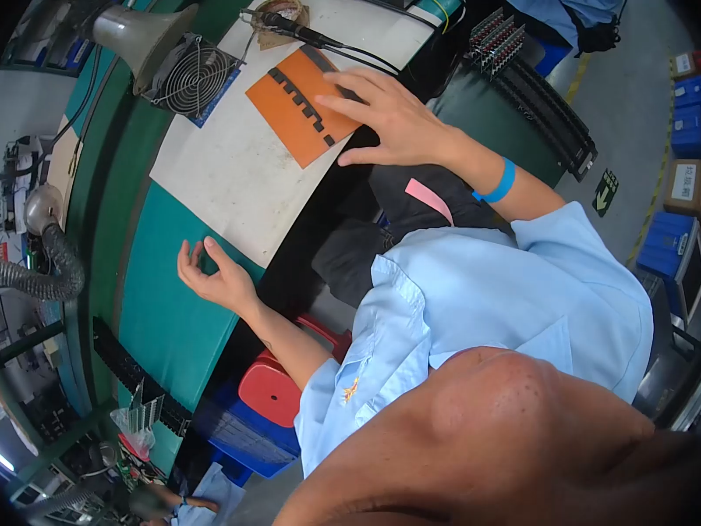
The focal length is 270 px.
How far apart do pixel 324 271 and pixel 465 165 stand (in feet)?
1.372

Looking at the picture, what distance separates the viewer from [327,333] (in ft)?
3.685

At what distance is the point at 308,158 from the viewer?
1.164 feet

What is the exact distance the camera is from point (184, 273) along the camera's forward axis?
344 millimetres

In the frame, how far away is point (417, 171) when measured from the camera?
507 mm

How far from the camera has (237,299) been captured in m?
0.371

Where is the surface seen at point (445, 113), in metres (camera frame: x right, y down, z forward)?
(0.229, -0.359, 0.548)

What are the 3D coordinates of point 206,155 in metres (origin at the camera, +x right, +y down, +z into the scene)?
(-0.238, -0.177, 0.374)

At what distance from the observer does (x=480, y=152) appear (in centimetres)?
28.3

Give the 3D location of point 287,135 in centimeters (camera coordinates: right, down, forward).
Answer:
(-9.0, -18.3, 35.1)

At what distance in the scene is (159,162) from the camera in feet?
1.266

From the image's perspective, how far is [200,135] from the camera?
368mm

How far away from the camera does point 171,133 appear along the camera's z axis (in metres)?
0.372

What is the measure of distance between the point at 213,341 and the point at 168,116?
442mm
